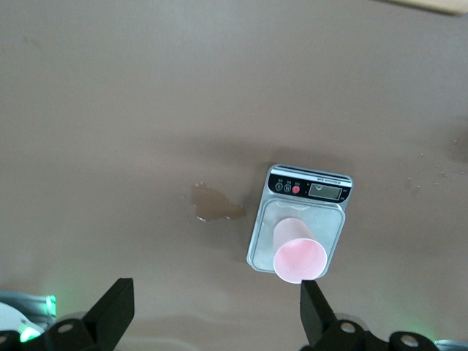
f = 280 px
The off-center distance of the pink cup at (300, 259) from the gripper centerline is one hundred one millimetres right.
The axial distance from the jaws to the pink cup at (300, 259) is two hundred thirty-five millimetres.
